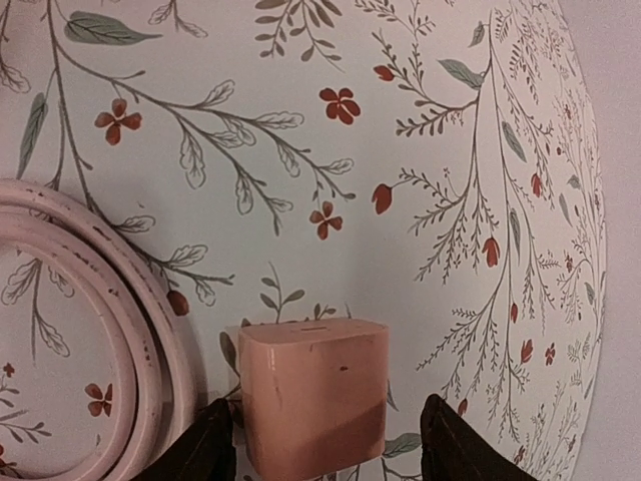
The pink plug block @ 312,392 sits 1.8 cm from the gripper's fingertips.
